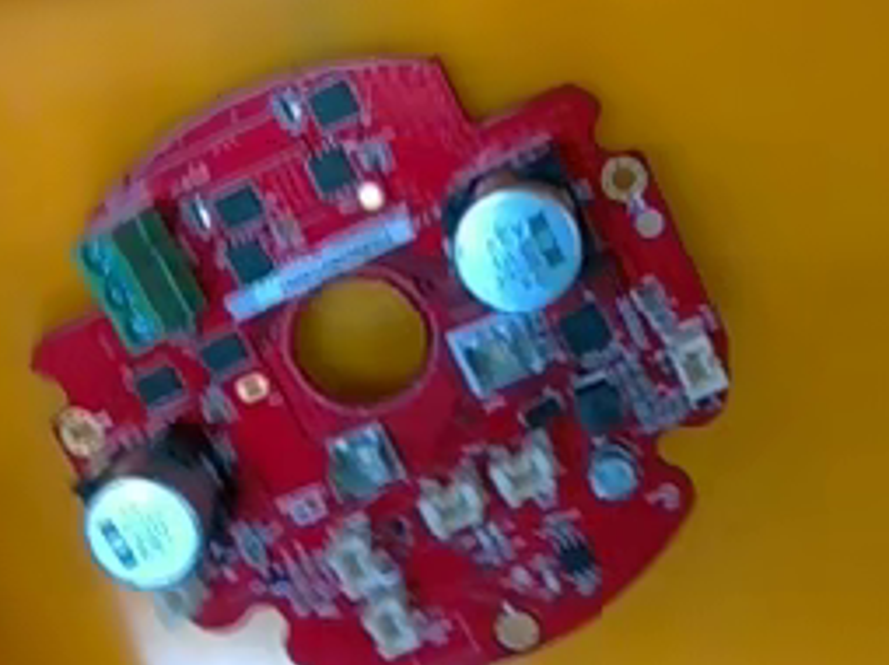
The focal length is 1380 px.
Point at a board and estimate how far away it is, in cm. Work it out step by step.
Position in the image: (372, 365)
Edges: (72, 468), (697, 273)
Apparent size = √((697 − 72)² + (468 − 273)²) = 655 px
Physical size ≈ 9.1 cm
Distance from the camera = focal length × physical size / apparent size = 1380 × 9.1 / 655 = 19.2 cm
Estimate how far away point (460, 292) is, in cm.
18.6
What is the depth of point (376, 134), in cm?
18.0
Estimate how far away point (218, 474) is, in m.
0.19
